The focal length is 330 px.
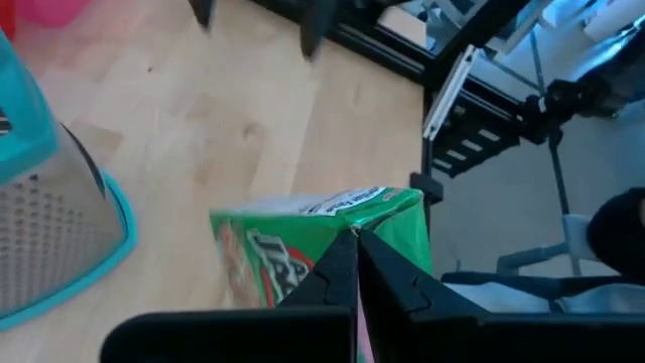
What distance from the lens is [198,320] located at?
3.6 cm

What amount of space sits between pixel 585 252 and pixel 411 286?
855 mm

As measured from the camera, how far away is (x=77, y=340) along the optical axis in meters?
0.261

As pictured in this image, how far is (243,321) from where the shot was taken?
0.036 m

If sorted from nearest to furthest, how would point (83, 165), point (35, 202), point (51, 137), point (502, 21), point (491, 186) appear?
1. point (51, 137)
2. point (35, 202)
3. point (83, 165)
4. point (502, 21)
5. point (491, 186)

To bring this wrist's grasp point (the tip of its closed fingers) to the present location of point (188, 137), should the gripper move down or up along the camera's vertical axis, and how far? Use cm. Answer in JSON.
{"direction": "up", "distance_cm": 7.3}

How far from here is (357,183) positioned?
43.8cm

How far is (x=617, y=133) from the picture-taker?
2808 mm

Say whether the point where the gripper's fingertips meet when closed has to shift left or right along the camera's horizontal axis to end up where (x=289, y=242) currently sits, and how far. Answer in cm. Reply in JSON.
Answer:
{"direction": "left", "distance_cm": 2.5}

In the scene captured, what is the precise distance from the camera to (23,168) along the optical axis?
0.143 metres

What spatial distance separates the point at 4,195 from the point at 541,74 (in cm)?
321.1

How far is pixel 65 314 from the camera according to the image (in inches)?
10.42

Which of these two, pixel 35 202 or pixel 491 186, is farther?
pixel 491 186

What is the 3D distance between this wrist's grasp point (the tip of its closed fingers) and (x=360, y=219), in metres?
0.008

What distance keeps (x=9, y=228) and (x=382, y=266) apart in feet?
0.647

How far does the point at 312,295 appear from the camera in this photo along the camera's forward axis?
0.064 metres

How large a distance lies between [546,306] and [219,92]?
2.786 feet

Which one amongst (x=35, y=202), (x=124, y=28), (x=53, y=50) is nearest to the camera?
(x=35, y=202)

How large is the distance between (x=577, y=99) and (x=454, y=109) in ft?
0.643

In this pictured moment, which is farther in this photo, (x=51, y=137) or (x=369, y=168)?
(x=369, y=168)

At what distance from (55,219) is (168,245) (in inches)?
5.25

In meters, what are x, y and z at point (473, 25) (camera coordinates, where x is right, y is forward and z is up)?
(0.217, 0.475, 0.234)

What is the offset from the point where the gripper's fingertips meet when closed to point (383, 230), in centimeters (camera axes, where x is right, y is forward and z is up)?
(1.1, 0.7, 0.3)

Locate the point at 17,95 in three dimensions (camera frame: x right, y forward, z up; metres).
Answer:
(-0.122, 0.128, 0.035)

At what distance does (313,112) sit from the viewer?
0.455m

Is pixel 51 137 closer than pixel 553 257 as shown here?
Yes

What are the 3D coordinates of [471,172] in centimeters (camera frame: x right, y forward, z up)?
(81.2, 180.9, 6.8)
